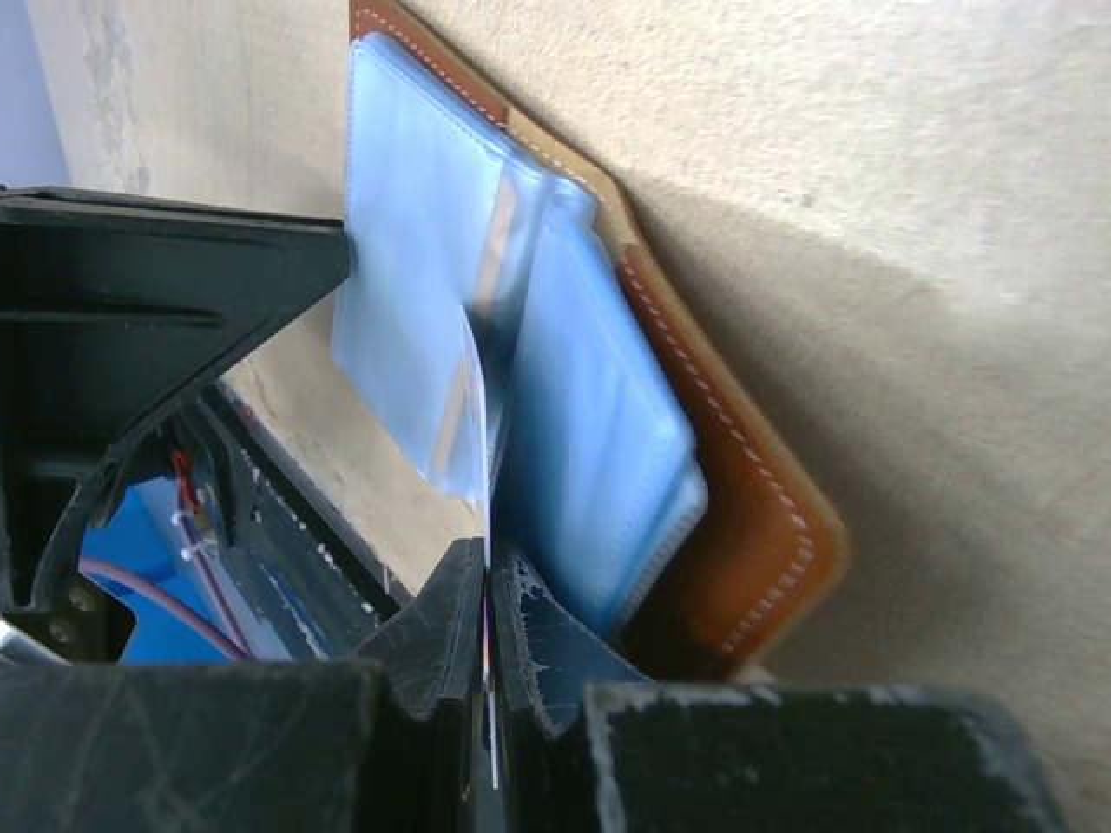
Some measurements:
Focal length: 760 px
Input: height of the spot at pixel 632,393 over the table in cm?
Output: 2.0
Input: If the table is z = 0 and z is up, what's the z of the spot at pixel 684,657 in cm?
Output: 1.5
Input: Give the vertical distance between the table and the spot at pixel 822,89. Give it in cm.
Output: 0.0
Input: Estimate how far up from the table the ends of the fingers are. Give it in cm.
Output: 2.8
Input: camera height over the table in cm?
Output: 9.8
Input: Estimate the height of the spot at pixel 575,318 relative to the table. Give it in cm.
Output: 1.5
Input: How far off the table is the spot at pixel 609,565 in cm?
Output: 2.4
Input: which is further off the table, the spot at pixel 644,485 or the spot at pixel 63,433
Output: spot at pixel 63,433
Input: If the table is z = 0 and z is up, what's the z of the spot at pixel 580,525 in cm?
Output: 2.2
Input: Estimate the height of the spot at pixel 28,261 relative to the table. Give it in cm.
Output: 8.1
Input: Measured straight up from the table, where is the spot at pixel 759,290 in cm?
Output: 0.0
